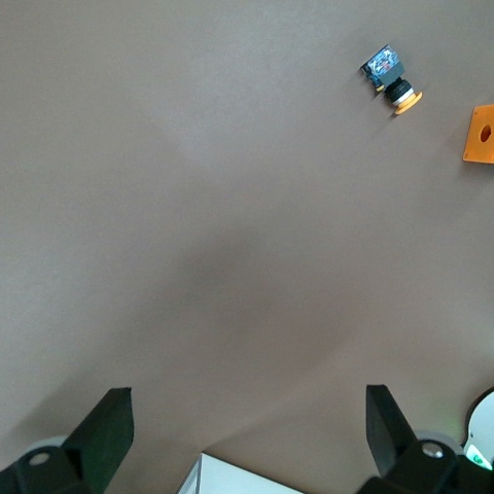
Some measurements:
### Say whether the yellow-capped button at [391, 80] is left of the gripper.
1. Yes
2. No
2

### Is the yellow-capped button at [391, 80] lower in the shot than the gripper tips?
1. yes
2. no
2

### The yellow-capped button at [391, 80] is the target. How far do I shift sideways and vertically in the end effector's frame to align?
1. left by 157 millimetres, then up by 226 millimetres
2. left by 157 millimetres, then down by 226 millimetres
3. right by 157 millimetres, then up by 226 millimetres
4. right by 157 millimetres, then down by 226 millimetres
3

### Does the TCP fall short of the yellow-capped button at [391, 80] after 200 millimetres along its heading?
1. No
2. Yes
2

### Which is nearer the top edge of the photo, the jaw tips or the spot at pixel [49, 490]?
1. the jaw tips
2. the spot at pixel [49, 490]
1

